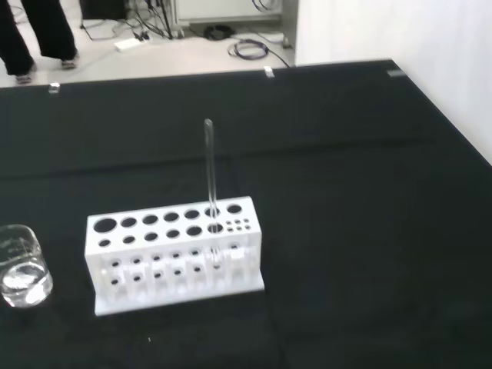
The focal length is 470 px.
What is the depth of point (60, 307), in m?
0.637
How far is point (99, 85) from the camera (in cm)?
109.0
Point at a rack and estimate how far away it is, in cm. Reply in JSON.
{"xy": [175, 253], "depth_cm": 64.8}
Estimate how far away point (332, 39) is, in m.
1.595
